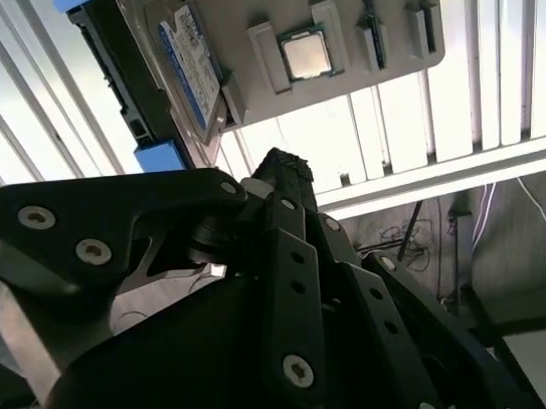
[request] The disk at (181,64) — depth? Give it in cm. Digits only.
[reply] 20.9
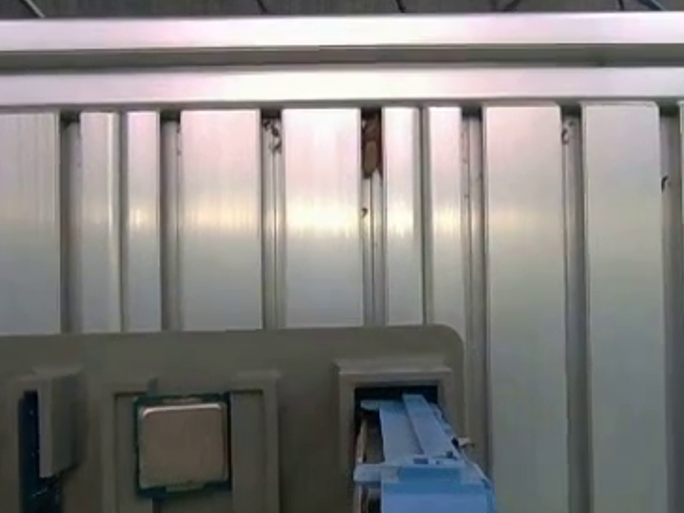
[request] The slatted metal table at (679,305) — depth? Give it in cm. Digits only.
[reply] 29.4
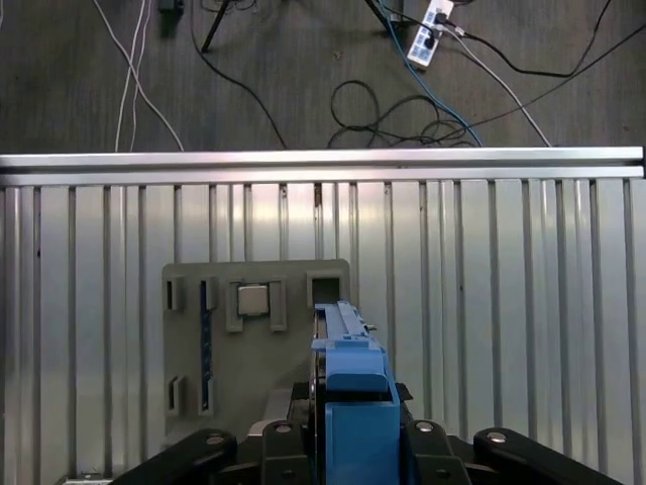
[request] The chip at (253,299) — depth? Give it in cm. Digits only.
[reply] 43.3
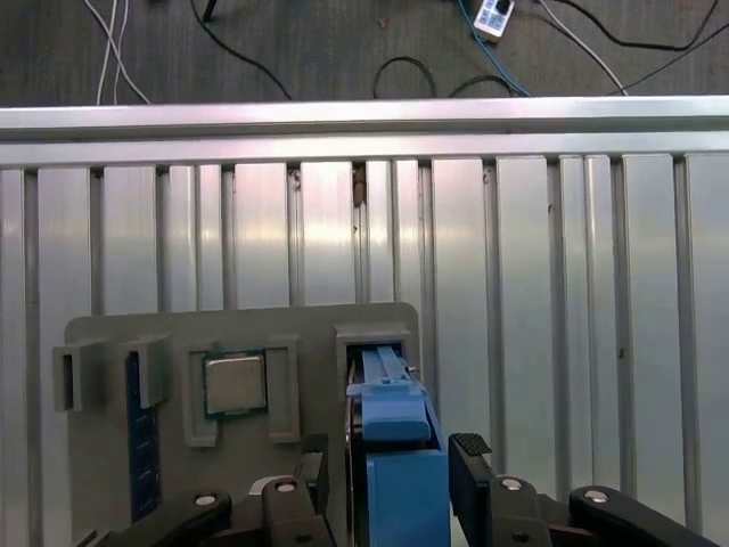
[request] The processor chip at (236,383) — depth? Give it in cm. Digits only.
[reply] 25.3
